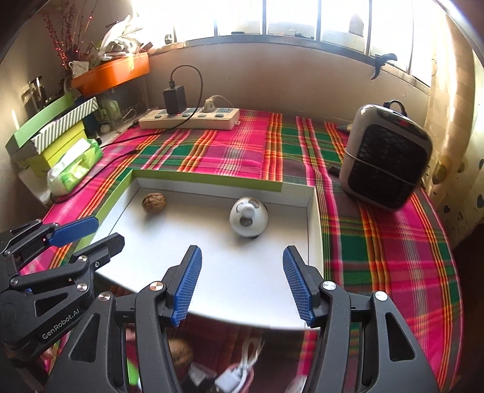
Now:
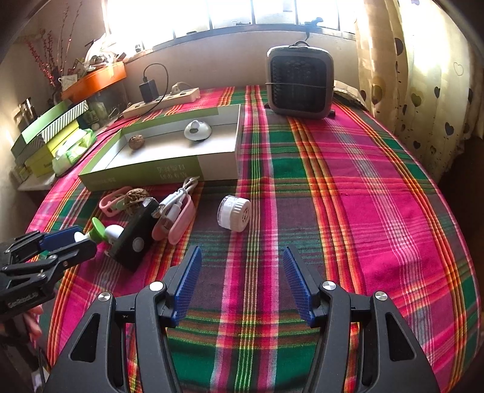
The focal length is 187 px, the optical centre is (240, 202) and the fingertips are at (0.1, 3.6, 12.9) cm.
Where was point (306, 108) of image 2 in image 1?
[383, 200]
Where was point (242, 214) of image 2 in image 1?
out of view
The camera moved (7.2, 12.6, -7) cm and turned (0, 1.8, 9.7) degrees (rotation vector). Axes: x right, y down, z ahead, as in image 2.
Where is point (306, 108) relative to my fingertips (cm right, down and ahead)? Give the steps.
In image 1: (383, 200)
Lens distortion: too large to triangulate
Estimated depth ~ 27.3 cm
Right of the camera ~ 11.1 cm
Down from the camera ~ -16.1 cm
Offset = (right, down, depth) - fingertips = (11.1, -16.1, 27.3) - (0.1, 3.6, 12.9) = (11.0, -19.7, 14.4) cm
Between the fingers? no
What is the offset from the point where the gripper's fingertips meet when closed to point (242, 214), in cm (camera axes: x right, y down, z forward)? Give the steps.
In image 1: out of view, so can't triangulate
Estimated depth ~ 14.2 cm
Right of the camera = (x - centre x) * depth / focal length = (242 - 240) * 14.2 / 187 = 0.2 cm
Down from the camera = (y - centre y) * depth / focal length = (214 - 202) * 14.2 / 187 = 0.9 cm
Offset = (right, down, depth) - fingertips = (0.2, 0.9, 14.2) - (0.1, 3.6, 12.9) = (0.1, -2.7, 1.3) cm
Between the fingers? no
